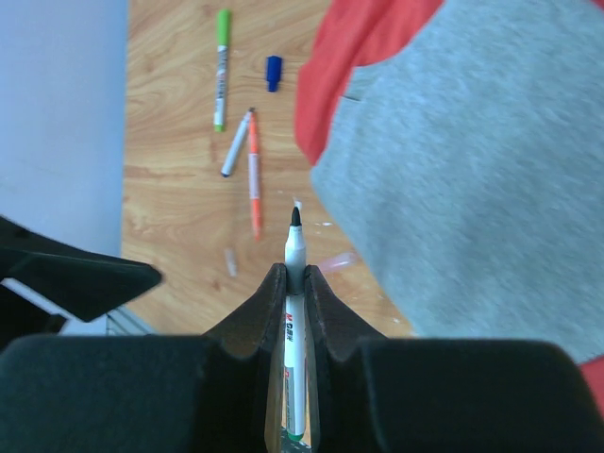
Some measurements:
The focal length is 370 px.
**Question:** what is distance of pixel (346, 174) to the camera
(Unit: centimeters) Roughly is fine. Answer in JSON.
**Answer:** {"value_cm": 26}

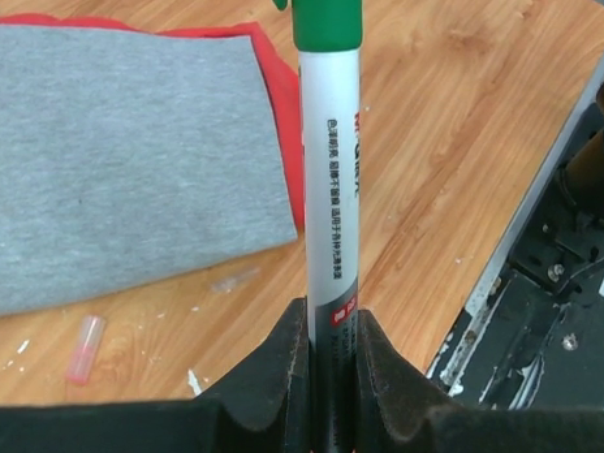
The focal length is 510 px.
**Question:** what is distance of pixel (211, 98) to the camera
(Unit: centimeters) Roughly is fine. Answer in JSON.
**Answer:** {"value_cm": 36}

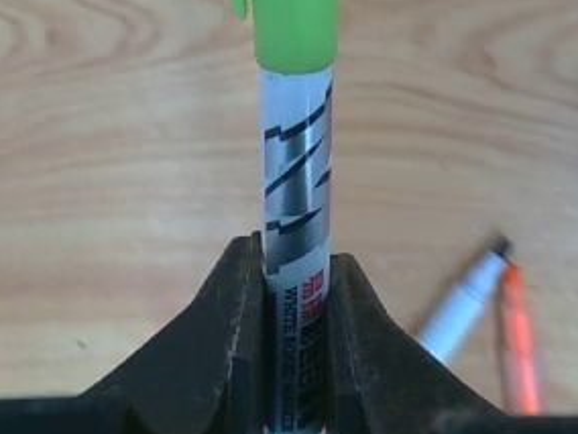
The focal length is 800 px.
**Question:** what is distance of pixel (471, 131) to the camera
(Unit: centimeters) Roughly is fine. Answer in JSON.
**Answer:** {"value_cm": 20}

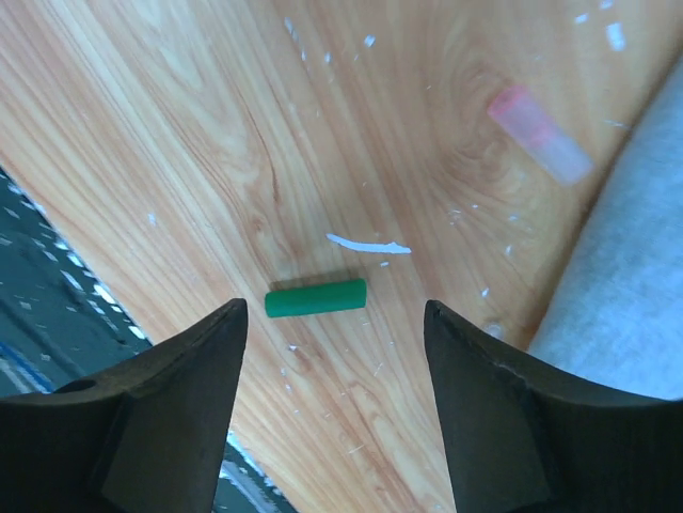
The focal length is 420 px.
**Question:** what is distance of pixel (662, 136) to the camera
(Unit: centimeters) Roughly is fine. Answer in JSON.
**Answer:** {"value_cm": 13}

